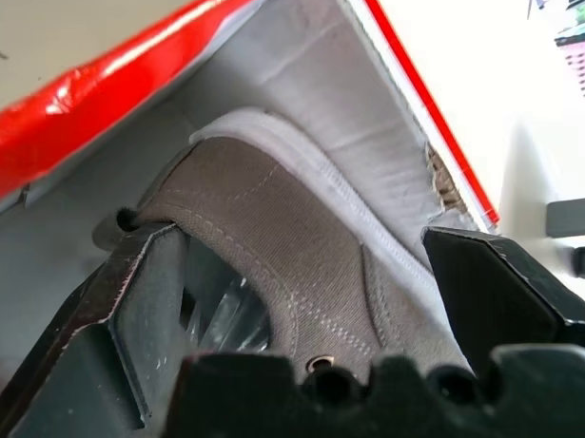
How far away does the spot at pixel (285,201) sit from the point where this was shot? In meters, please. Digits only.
0.103
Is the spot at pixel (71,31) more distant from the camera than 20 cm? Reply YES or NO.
NO
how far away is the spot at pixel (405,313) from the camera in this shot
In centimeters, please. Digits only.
11.4
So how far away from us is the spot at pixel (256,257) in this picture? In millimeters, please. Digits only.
93
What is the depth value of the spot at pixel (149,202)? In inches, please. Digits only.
3.8
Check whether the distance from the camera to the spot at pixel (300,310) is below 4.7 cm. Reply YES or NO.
NO
